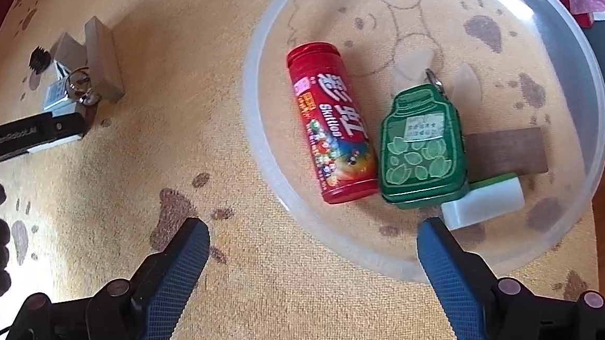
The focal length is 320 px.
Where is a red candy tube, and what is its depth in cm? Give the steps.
Pixel: (338, 135)
Opposite edges: (305, 128), (359, 114)
Span in the image = √((359 − 305)² + (128 − 114)²) = 56 px
Physical span ≈ 3.0 cm
Depth = focal length × physical span / span in the image = 320 × 3.0 / 56 = 17.1 cm
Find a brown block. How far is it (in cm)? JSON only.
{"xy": [501, 152], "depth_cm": 16.0}
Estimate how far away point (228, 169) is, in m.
0.198
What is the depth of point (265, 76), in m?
0.186
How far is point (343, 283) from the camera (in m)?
0.166
